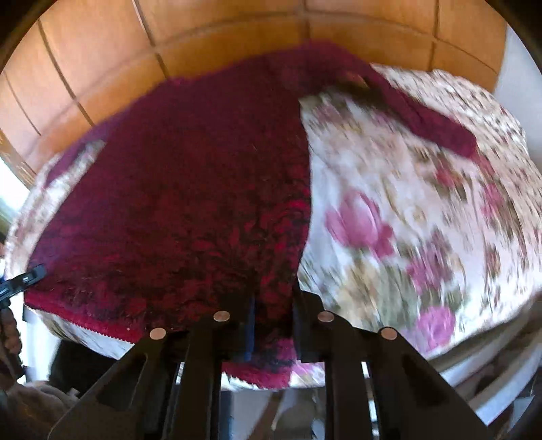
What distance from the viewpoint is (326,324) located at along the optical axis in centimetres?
7.0

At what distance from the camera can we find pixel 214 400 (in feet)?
0.132

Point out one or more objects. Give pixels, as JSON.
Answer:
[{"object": "bedspread", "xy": [422, 220]}, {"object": "sweater", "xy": [189, 190]}]

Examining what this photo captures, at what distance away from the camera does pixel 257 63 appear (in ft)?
1.034

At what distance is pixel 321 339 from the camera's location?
0.216 feet

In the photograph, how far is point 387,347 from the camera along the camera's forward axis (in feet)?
0.175

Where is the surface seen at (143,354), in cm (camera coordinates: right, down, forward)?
(-4.4, 4.4, 5.1)

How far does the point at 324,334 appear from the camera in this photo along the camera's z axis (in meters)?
0.067

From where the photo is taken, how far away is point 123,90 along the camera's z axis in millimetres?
421

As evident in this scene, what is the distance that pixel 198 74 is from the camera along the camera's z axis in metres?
0.432
